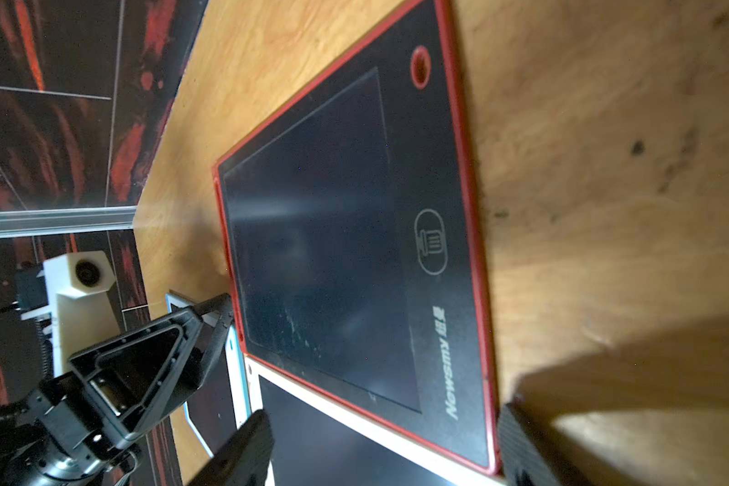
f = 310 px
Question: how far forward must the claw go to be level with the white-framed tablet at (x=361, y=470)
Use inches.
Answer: 1.1 in

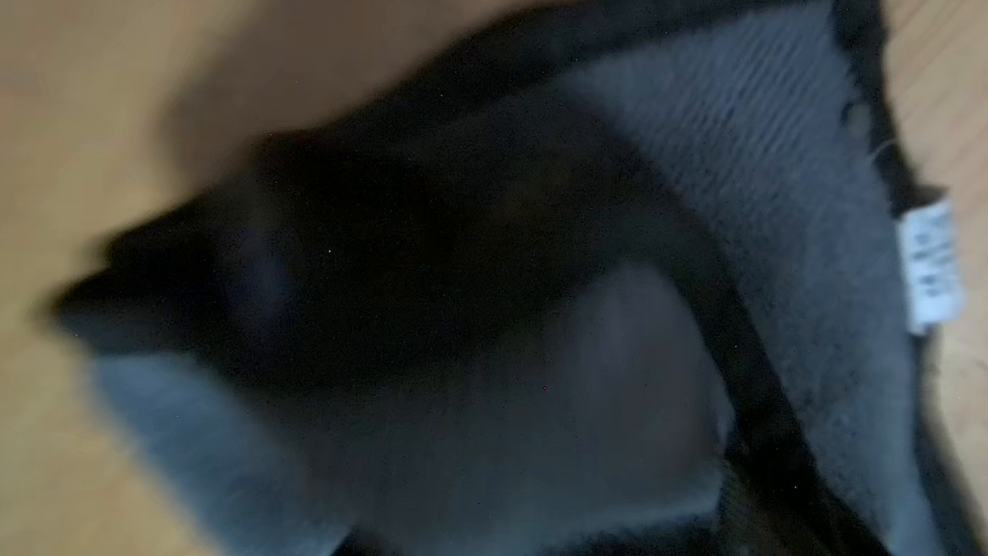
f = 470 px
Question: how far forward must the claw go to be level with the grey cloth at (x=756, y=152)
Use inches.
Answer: 0.8 in

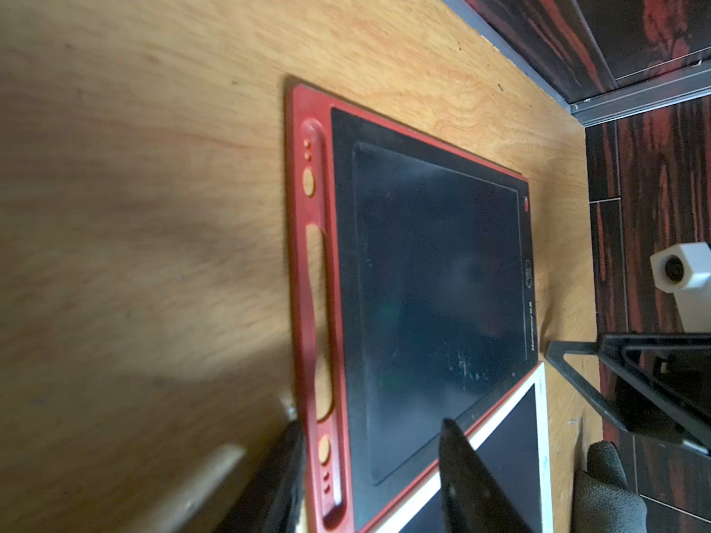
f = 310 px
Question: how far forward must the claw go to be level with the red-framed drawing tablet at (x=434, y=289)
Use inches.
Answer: 2.5 in

